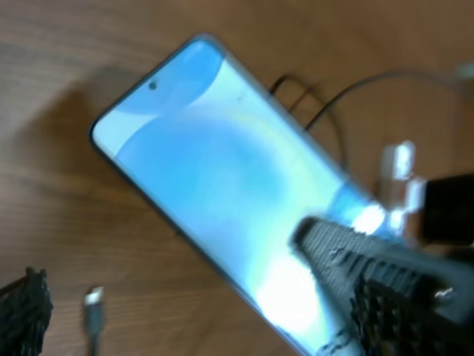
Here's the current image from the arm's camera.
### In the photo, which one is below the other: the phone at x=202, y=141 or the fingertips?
the fingertips

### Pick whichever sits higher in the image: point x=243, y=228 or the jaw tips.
point x=243, y=228

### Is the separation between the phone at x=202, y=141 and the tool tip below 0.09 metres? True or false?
true

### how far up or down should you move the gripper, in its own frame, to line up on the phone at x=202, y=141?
up 0.023 metres

